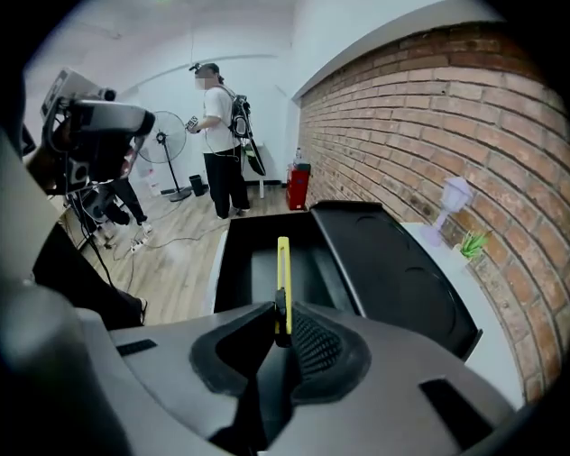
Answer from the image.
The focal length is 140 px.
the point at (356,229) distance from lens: 16.8 cm.
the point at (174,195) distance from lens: 190.7 cm.
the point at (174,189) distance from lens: 203.2 cm.
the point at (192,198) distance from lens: 185.6 cm.
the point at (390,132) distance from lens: 42.2 cm.
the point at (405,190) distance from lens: 40.5 cm.
